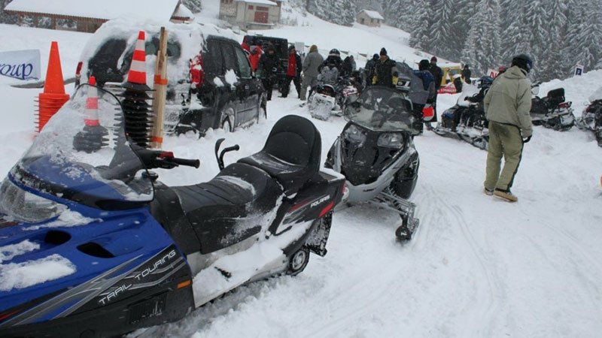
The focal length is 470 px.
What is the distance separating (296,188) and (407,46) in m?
66.4

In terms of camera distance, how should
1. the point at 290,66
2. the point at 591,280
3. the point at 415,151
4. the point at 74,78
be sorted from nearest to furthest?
the point at 591,280
the point at 415,151
the point at 74,78
the point at 290,66

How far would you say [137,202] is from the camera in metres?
2.30

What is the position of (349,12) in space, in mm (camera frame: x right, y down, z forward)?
(7995, -25845, 76625)

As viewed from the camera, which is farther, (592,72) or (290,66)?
(592,72)

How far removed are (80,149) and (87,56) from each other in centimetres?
475

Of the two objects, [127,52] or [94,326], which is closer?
[94,326]

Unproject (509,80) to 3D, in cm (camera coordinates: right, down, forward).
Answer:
(300, -128, 671)

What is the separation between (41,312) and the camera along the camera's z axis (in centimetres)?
188

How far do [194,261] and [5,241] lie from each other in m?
1.03

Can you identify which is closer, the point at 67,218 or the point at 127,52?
the point at 67,218

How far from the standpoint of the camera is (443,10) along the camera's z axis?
61094mm

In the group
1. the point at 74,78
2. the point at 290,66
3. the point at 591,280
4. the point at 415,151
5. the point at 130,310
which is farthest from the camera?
the point at 290,66

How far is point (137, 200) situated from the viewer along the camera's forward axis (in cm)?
229

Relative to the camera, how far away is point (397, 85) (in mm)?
12258

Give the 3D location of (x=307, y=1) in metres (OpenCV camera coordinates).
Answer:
(1.10, -28.90, 79.94)

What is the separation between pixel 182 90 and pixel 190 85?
0.14 meters

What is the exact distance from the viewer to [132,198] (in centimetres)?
228

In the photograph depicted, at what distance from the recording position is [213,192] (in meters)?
3.02

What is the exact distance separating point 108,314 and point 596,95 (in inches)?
589

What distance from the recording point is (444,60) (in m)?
62.2

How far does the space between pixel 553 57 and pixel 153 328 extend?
61.5 metres

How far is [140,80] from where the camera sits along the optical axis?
184 inches
